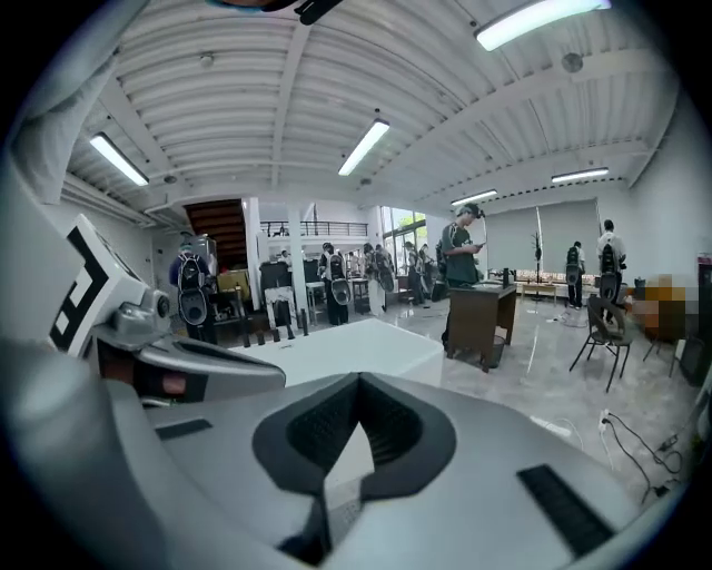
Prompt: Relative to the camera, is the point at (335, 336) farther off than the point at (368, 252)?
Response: No.

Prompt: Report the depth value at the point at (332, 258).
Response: Approximately 9.5 feet.

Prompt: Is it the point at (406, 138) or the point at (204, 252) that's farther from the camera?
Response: My answer is the point at (204, 252).

